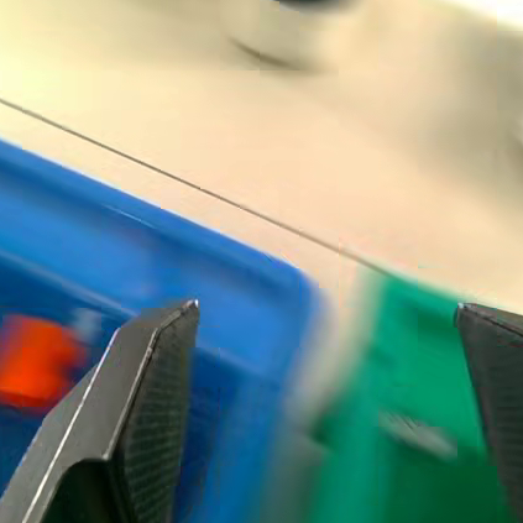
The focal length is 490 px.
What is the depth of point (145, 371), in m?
0.067
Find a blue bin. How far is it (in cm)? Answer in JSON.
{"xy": [129, 262], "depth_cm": 18.8}
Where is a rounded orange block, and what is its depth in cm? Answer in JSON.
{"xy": [35, 356], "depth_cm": 18.0}
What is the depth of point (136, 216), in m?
0.169
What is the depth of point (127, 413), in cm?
6.1
